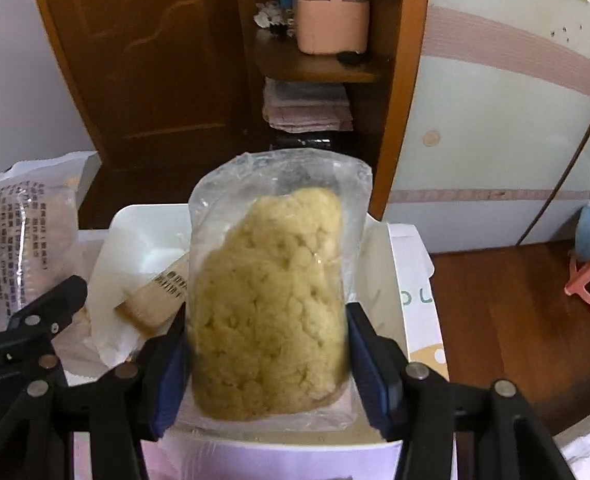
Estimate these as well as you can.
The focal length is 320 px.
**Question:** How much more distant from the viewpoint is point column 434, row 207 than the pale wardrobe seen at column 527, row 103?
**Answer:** 33.5 centimetres.

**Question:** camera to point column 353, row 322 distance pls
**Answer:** 10.0 centimetres.

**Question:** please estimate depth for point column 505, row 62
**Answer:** 53.2 centimetres.

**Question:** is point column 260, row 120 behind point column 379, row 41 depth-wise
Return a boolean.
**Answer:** True

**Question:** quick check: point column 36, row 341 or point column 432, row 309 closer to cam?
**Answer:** Point column 36, row 341.

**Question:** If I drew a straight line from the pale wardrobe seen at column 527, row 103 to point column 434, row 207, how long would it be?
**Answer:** 45.6 centimetres.

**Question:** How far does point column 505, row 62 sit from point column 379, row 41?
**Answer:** 31.7 centimetres.

